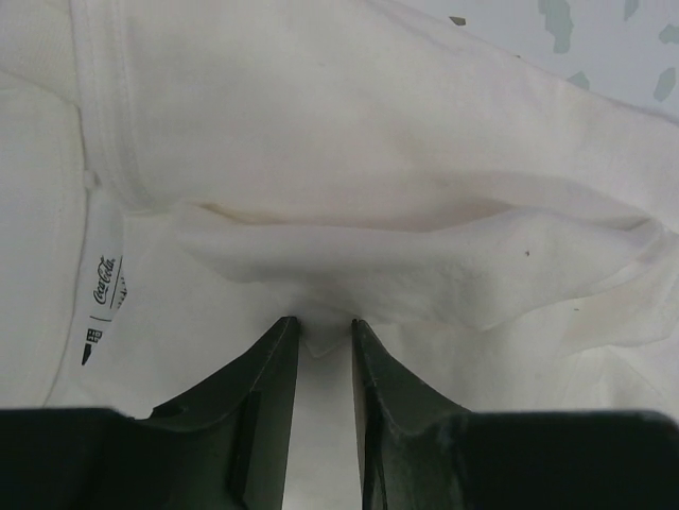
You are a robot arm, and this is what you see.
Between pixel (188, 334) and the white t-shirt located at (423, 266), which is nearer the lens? white t-shirt located at (423, 266)
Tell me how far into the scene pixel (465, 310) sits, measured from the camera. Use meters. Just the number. 0.121
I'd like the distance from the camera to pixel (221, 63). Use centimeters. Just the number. 11.6
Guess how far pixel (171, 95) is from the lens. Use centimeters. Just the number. 11.4
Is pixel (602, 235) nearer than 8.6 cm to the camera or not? no
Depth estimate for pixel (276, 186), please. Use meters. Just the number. 0.127
